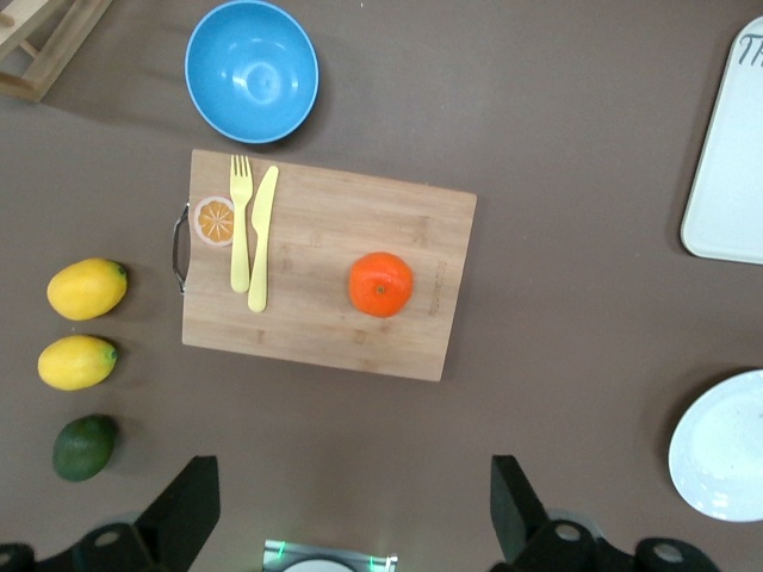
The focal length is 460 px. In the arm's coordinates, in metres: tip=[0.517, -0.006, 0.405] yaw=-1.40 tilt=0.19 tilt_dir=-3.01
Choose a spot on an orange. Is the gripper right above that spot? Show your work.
Orange: at (379, 274)
Spot straight below the gripper: (377, 255)
Error right in the image ~ 0.002 m
Error up in the image ~ -0.016 m
Image right, in the arm's axes = (cos(yaw), sin(yaw)) = (cos(-1.40), sin(-1.40)) = (0.170, -0.985)
Image up, in the arm's axes = (-sin(yaw), cos(yaw)) = (0.985, 0.170)
Move = error right * image right + error up * image up = 0.002 * (0.170, -0.985) + (-0.016) * (0.985, 0.170) = (-0.015, -0.005) m
Goal = tip + move = (0.517, -0.006) + (-0.015, -0.005) = (0.502, -0.011) m
Distance to move = sqrt((-0.015)**2 + (-0.005)**2) = 0.016 m
Lined up (within 0.02 m)? 0.016 < 0.02, so yes
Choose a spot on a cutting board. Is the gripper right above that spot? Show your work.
Cutting board: at (335, 217)
Spot straight below the gripper: (377, 255)
Error right in the image ~ -0.049 m
Error up in the image ~ 0.041 m
Image right, in the arm's axes = (cos(yaw), sin(yaw)) = (cos(-1.40), sin(-1.40)) = (0.170, -0.985)
Image up, in the arm's axes = (-sin(yaw), cos(yaw)) = (0.985, 0.170)
Move = error right * image right + error up * image up = -0.049 * (0.170, -0.985) + 0.041 * (0.985, 0.170) = (0.032, 0.055) m
Goal = tip + move = (0.517, -0.006) + (0.032, 0.055) = (0.549, 0.049) m
Distance to move = sqrt(0.032**2 + 0.055**2) = 0.064 m
Lined up (within 0.02 m)? 0.064 >= 0.02, so no
